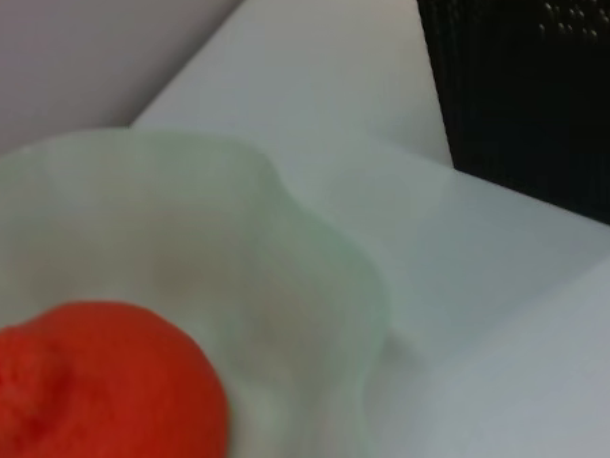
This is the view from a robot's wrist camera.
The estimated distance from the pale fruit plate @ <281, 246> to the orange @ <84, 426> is 8 cm.
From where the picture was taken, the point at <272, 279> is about 28 cm away.
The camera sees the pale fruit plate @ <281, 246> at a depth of 27 cm.
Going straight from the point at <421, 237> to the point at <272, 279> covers 6 cm.
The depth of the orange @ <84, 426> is 23 cm.
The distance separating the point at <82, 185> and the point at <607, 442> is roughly 20 cm.
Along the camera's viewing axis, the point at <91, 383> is 24 cm out.
